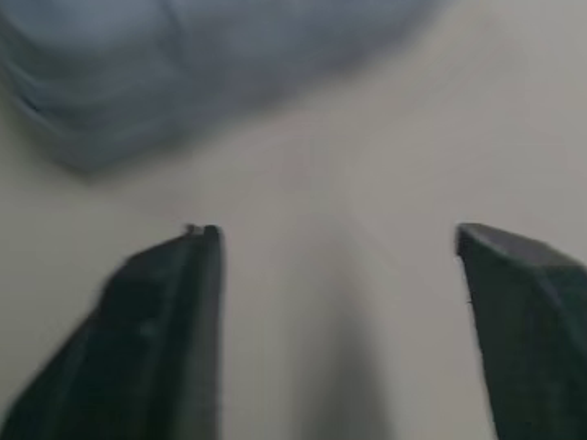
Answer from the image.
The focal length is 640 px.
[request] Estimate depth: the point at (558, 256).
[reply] 81 mm, roughly.
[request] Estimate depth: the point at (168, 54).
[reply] 124 mm, roughly.
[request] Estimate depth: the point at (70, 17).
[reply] 111 mm, roughly.
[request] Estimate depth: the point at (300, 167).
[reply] 143 mm, roughly.
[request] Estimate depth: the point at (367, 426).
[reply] 114 mm, roughly.
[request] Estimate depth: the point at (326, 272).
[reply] 130 mm, roughly.
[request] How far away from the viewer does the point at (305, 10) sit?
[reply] 137 mm.
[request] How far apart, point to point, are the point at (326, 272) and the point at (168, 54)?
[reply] roughly 53 mm
